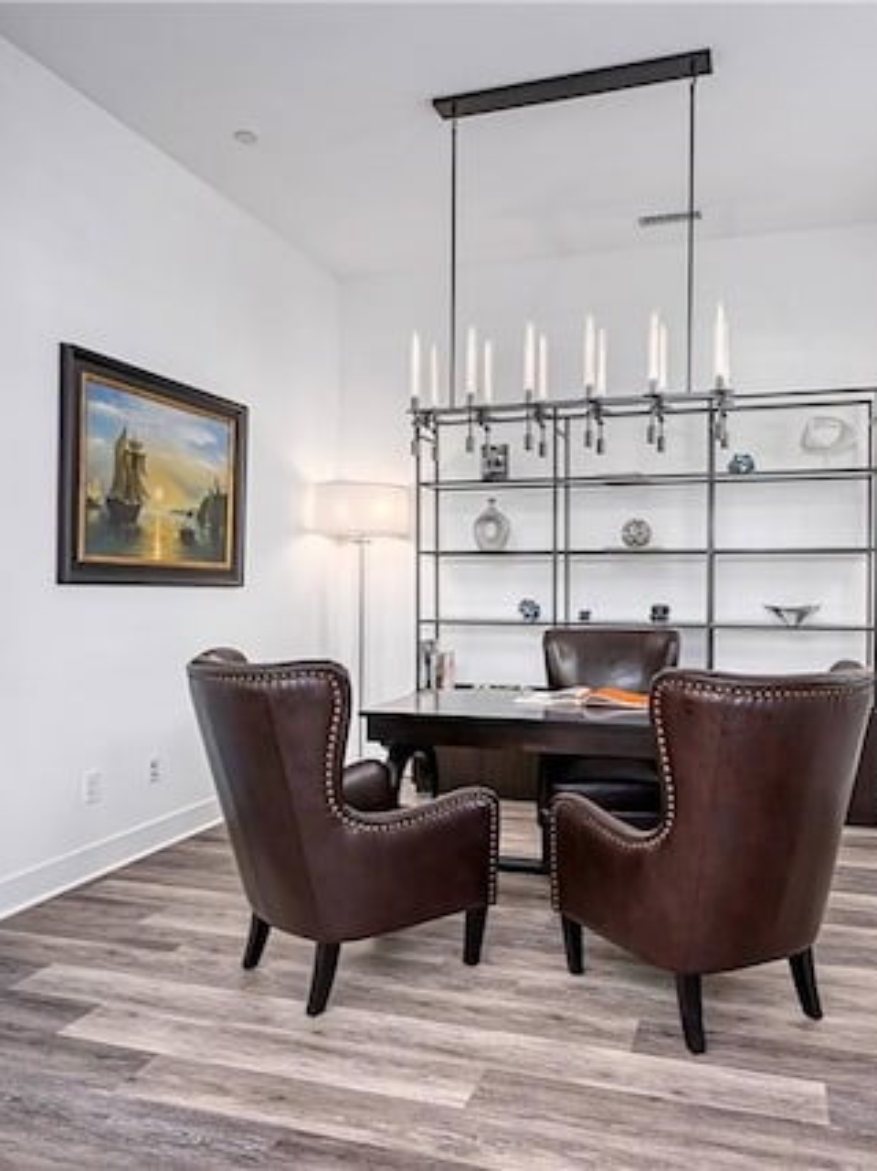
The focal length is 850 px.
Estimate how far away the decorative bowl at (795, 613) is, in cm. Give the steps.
Edges: (763, 607), (821, 606)
Physical size ≈ 30.1 cm
Size in pixels = √((821 − 763)² + (607 − 606)²) = 58 px
Depth = focal length × physical size / size in pixels = 850 × 30.1 / 58 = 441.1 cm
